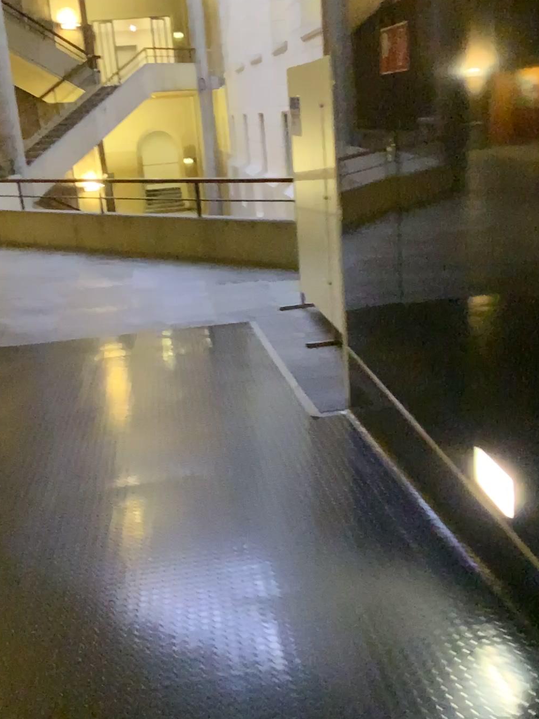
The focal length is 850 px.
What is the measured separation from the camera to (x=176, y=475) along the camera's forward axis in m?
3.56

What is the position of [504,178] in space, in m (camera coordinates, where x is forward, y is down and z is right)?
(2.09, -0.45, 0.58)

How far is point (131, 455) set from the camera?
12.5 feet

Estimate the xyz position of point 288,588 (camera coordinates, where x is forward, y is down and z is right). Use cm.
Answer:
(255, 68, 6)

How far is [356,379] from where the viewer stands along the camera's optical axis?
405 centimetres

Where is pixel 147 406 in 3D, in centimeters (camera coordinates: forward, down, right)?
(445, 25, -64)

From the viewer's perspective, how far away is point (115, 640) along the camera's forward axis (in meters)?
2.34

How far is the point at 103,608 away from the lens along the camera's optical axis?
2.52 metres

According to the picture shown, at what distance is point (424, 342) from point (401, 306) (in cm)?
24

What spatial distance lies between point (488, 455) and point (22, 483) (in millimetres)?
1992

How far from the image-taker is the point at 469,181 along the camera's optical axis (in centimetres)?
236

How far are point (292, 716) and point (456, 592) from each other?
0.72m

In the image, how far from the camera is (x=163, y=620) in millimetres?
2424

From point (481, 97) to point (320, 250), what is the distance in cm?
235

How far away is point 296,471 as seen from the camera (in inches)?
139

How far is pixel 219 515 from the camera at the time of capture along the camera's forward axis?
10.3ft
